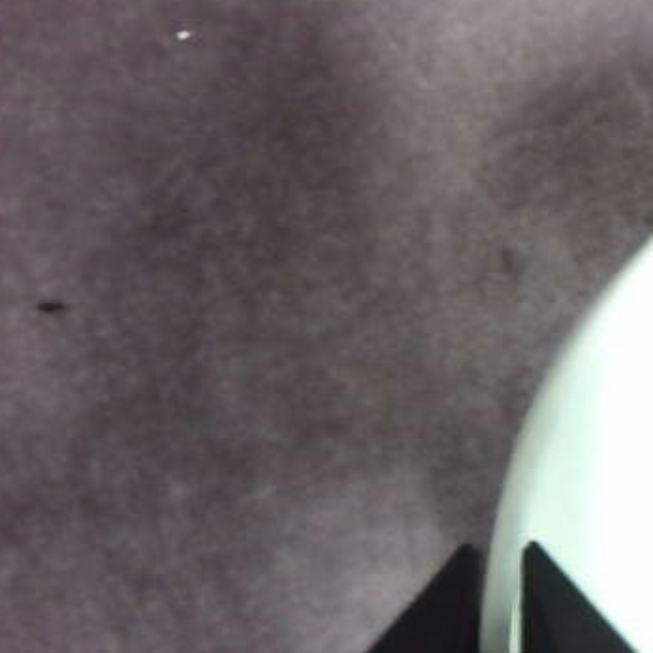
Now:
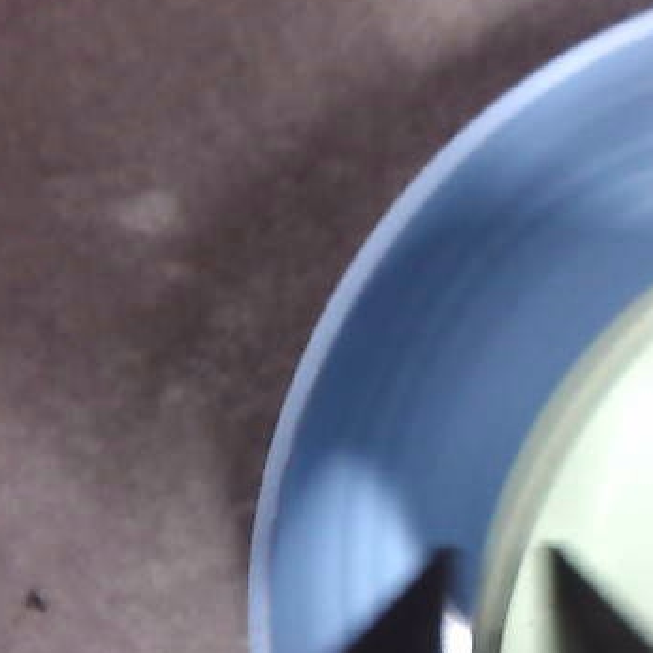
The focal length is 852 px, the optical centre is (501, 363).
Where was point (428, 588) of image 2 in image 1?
on the gripper
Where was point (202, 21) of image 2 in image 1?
out of view
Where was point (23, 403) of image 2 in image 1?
out of view
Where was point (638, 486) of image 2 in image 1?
out of view
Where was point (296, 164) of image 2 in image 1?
out of view
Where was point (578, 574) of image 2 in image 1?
on the gripper
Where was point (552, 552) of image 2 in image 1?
on the gripper
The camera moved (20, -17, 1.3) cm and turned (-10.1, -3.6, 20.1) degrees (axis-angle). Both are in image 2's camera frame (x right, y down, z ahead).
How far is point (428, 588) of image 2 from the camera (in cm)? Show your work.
Same point in image 1: it moves with the camera, so can't triangulate
Depth by eye ≈ 10.6 cm
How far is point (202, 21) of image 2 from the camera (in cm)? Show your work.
Same point in image 1: out of view, so can't triangulate
Depth by eye ≈ 14.6 cm
